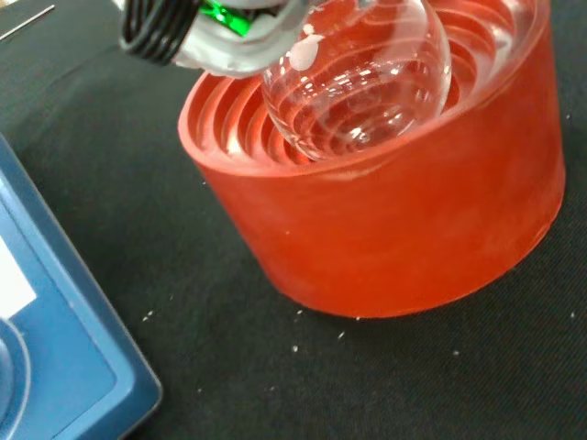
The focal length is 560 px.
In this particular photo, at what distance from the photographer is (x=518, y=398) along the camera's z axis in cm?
11.4

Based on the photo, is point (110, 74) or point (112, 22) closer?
point (110, 74)

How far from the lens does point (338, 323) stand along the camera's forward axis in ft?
0.472

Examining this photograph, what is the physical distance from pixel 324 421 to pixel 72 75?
32.3 centimetres

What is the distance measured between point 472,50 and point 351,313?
2.89 inches

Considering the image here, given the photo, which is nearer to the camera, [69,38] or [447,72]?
[447,72]

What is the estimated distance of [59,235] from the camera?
0.156 m

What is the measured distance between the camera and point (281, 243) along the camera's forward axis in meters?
0.132

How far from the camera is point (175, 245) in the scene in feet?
0.642

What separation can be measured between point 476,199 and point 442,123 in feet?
0.072

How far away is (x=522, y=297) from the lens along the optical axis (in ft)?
0.424

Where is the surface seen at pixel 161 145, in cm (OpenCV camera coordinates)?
(-6.0, -3.4, 25.3)

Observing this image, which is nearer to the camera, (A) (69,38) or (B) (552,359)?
(B) (552,359)

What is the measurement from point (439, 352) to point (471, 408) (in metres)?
0.015

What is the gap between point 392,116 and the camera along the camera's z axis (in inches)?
5.38

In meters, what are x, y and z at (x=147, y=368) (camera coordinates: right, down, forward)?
(-0.034, 0.034, 0.130)

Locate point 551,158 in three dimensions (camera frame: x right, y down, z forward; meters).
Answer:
(0.060, -0.015, 0.133)

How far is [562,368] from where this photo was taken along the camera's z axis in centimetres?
11.5

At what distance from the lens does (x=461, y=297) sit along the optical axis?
13.5cm

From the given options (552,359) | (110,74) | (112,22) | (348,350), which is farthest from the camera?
(112,22)

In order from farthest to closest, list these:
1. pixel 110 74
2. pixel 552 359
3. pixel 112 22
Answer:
1. pixel 112 22
2. pixel 110 74
3. pixel 552 359

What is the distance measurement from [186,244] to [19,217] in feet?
0.190

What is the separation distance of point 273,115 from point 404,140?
1.82 inches
